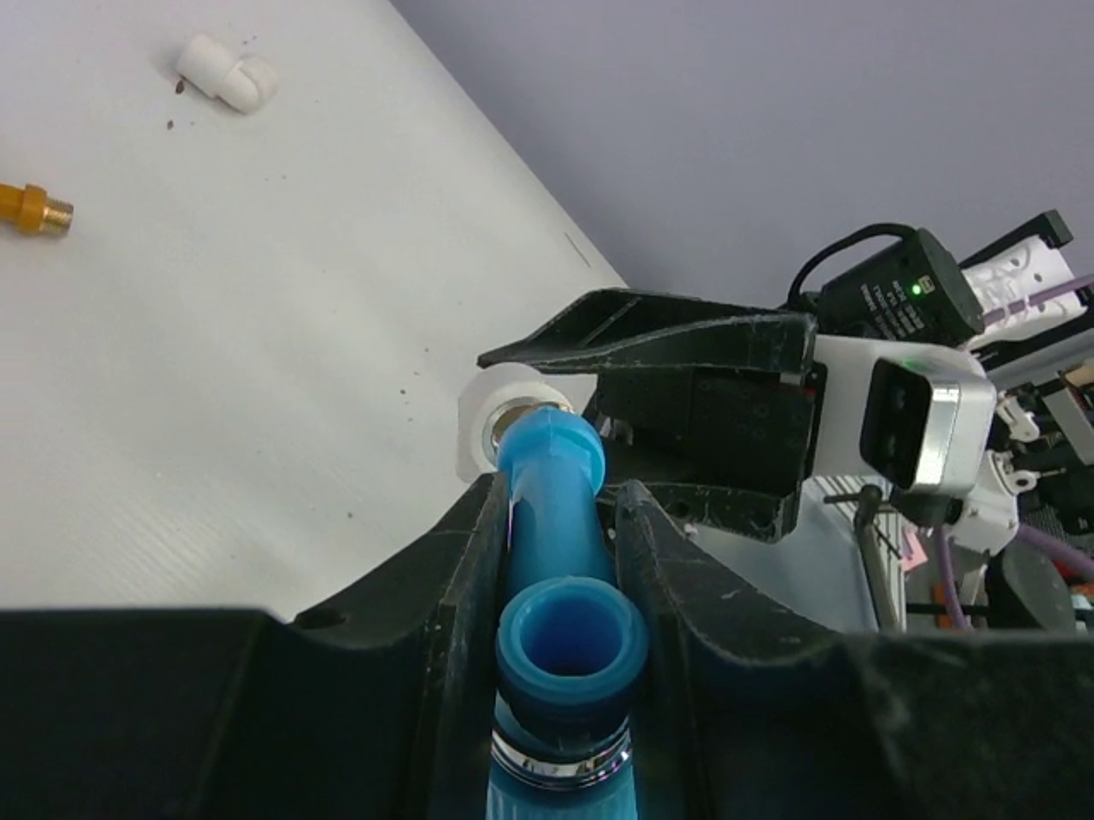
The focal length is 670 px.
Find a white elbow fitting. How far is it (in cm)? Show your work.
Pixel: (245, 81)
Endpoints: (216, 96), (235, 56)
Apparent span = √((235 − 216)² + (96 − 56)²) = 44 px
Physical span ≈ 3.3 cm
Depth = focal length × physical span / apparent span = 670 × 3.3 / 44 = 50.2 cm
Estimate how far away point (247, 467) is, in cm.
41.4
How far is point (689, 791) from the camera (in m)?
0.068
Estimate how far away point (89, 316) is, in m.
0.385
